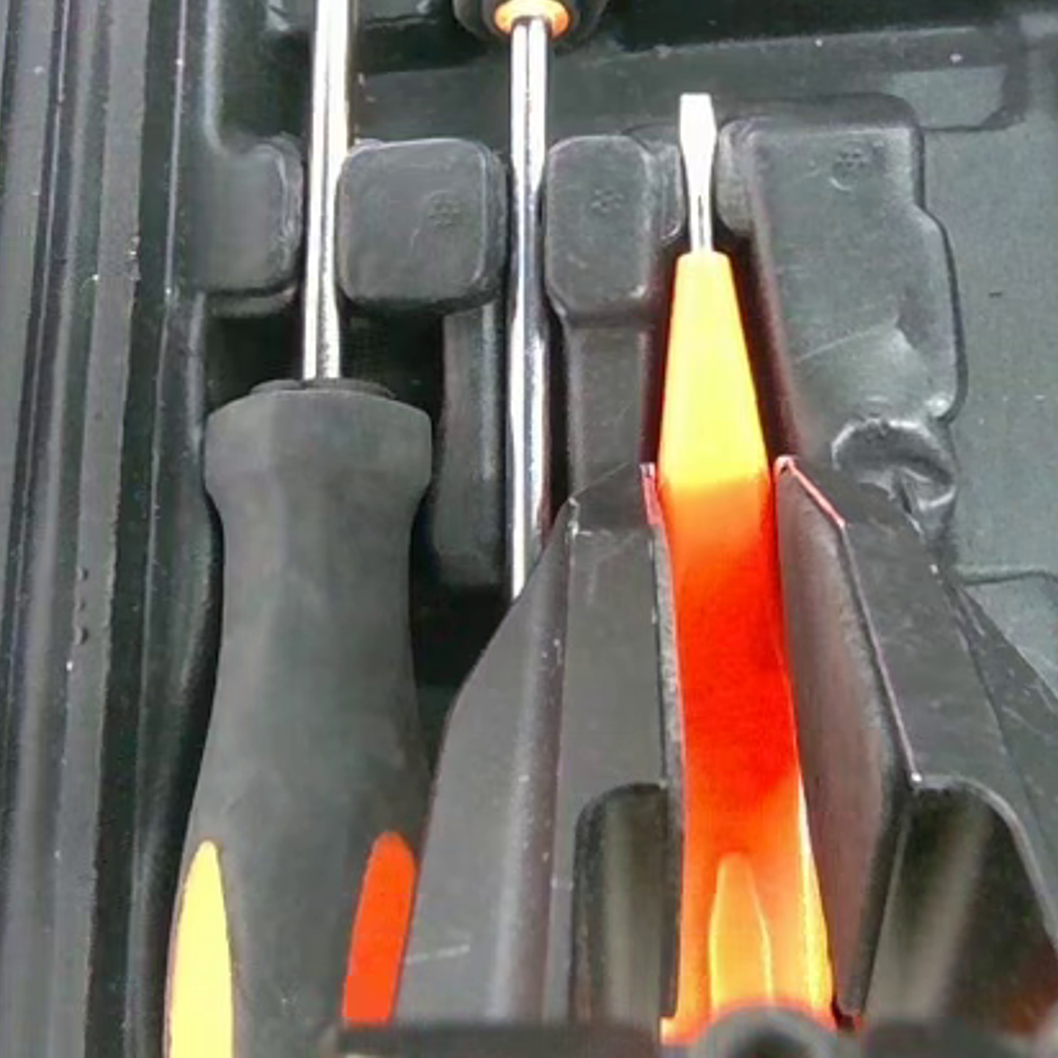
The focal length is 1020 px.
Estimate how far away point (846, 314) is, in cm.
11.0
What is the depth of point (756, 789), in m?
0.093
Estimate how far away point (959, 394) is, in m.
0.108
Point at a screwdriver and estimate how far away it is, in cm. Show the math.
Location: (312, 789)
Edge pixels: (206, 437), (429, 453)
Size in the image = sqrt((429 - 206)^2 + (453 - 437)^2) = 224 px
Physical size: about 2.4 cm
Depth = focal length * physical size / size in the image = 1020 * 2.4 / 224 = 10.9 cm
